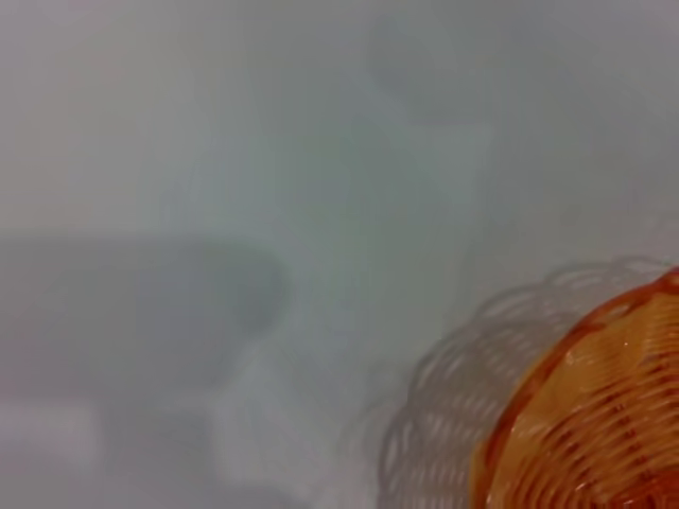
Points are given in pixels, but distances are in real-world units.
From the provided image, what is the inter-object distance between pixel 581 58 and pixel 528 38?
0.02 metres

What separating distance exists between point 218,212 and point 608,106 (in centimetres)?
16.4

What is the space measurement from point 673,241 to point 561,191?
0.05 meters

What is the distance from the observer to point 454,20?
259 mm

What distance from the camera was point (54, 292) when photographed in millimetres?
202

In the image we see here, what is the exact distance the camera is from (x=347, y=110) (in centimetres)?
24.0

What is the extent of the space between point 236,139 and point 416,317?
89 millimetres

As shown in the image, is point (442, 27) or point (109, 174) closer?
point (109, 174)

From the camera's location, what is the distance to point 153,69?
227mm

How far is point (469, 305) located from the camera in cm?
23.1

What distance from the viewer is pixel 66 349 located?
0.654ft

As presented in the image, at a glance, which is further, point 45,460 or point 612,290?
point 612,290

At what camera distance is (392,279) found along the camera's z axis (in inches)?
8.93

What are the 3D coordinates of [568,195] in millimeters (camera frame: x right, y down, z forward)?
(91, -24, 250)

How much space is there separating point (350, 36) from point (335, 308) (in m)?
0.11

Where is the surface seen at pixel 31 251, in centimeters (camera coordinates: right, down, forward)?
(-9.4, -0.2, 20.4)

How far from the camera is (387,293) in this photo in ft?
0.74

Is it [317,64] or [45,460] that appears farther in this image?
[317,64]

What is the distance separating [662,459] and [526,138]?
12.4cm

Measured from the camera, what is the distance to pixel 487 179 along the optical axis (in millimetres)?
245

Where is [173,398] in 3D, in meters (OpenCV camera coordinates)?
(-0.049, 0.044, 0.202)
